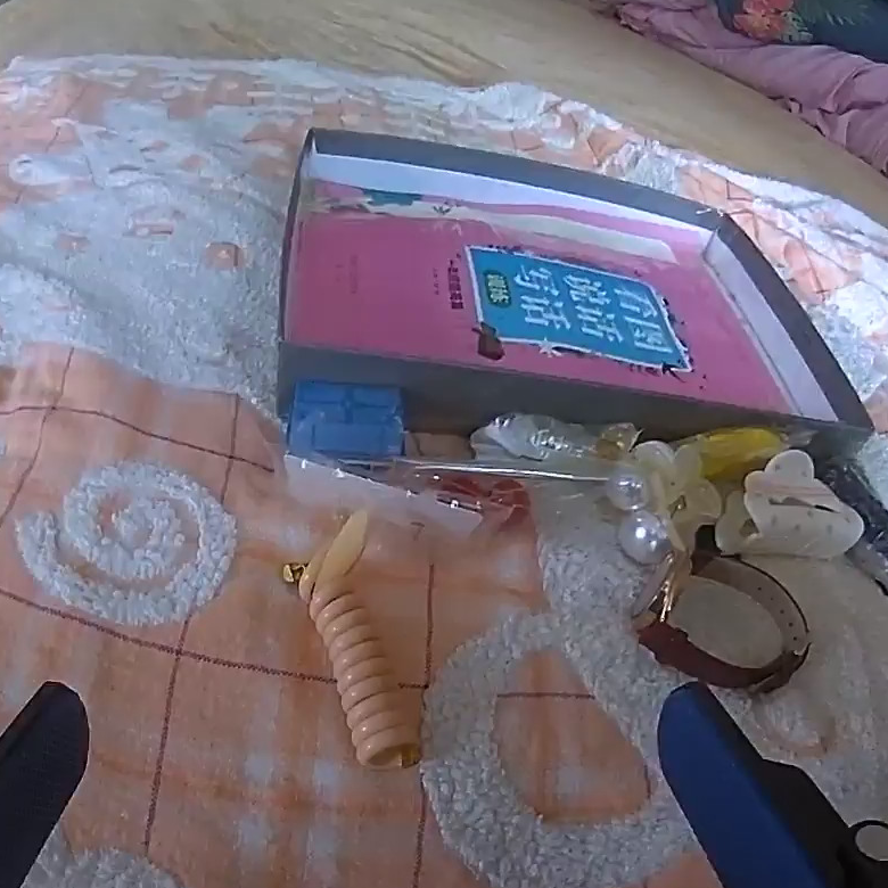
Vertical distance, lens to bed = 20 cm
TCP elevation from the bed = 7 cm
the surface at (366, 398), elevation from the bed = 2 cm
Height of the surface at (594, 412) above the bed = 2 cm
